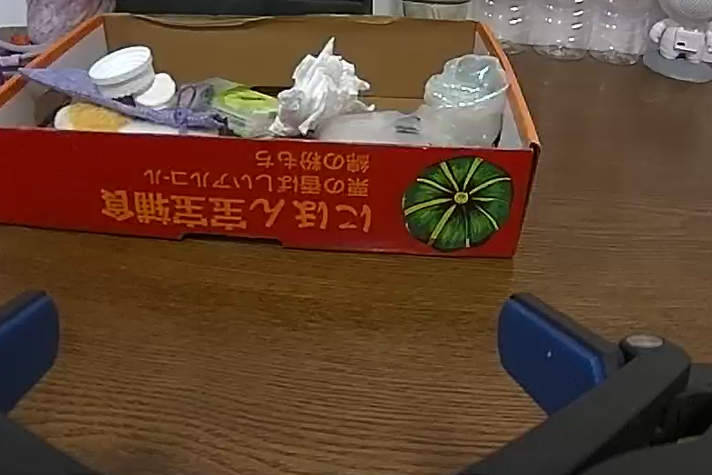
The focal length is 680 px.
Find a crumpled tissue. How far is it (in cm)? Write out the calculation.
Location: (320, 88)
Edge pixels: (270, 127), (355, 69)
Size in the image = √((355 − 270)² + (127 − 69)²) = 103 px
Actual size ≈ 6.7 cm
Depth = focal length × actual size ÷ size in the image = 680 × 6.7 ÷ 103 = 44.2 cm
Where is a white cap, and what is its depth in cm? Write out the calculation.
Location: (121, 67)
Edge pixels: (92, 83), (152, 63)
Size in the image = √((152 − 92)² + (83 − 63)²) = 63 px
Actual size ≈ 4.0 cm
Depth = focal length × actual size ÷ size in the image = 680 × 4.0 ÷ 63 = 43.2 cm
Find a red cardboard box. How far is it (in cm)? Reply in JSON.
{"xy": [249, 202], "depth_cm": 37.1}
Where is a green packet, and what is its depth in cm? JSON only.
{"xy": [245, 106], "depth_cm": 46.7}
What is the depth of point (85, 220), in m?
0.397
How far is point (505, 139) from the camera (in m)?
0.400
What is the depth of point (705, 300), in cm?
32.0
